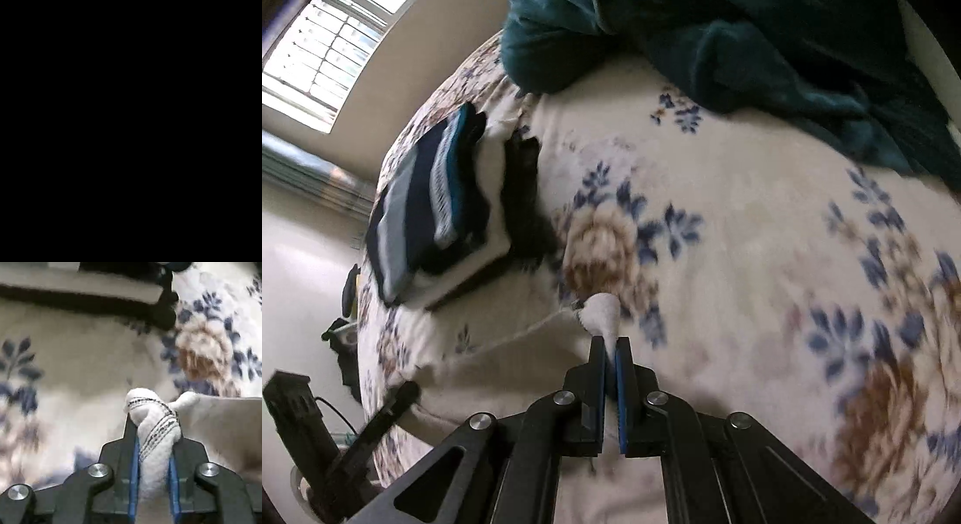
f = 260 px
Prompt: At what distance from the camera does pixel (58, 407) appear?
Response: The photo places pixel (58, 407) at a depth of 27.1 cm.

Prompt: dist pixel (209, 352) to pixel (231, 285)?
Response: The estimated distance from pixel (231, 285) to pixel (209, 352) is 17.0 cm.

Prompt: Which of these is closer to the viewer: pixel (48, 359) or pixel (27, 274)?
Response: When pixel (48, 359) and pixel (27, 274) are compared by distance to the camera, the closer is pixel (27, 274).

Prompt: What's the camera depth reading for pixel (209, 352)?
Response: The camera is separated from pixel (209, 352) by 36.8 cm.

